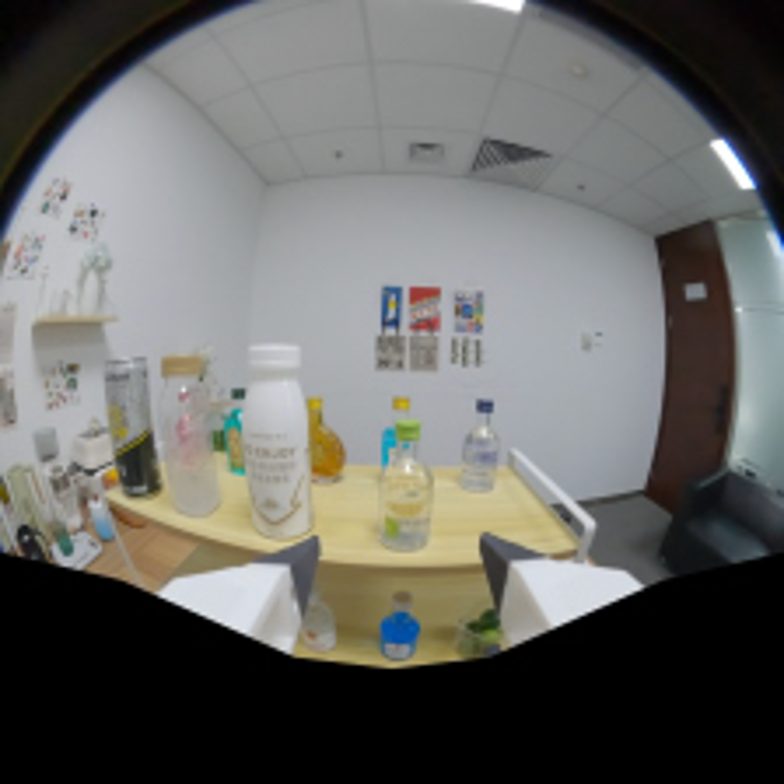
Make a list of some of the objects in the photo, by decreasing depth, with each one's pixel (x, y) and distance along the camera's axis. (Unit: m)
- amber glass bottle: [327, 449]; 0.318 m
- teal bottle: [232, 428]; 0.316 m
- blue bottle: [400, 411]; 0.310 m
- clear bottle with blue cap: [481, 449]; 0.301 m
- green plant: [481, 631]; 0.238 m
- white bottle: [316, 624]; 0.230 m
- blue bottle: [400, 631]; 0.229 m
- glass bottle with wooden lid: [194, 488]; 0.216 m
- clear bottle with green cap: [407, 488]; 0.203 m
- white bottle: [274, 421]; 0.198 m

